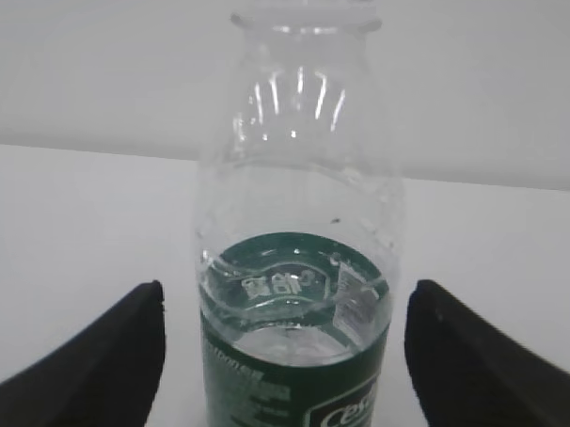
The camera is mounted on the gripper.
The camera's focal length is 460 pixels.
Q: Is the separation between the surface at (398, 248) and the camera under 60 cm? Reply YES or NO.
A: YES
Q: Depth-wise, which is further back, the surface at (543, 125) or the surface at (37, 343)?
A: surface at (543, 125)
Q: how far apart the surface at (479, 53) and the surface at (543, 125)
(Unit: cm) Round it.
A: 8
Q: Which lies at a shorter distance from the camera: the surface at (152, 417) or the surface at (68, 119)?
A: surface at (152, 417)
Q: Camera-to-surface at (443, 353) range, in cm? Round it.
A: 10
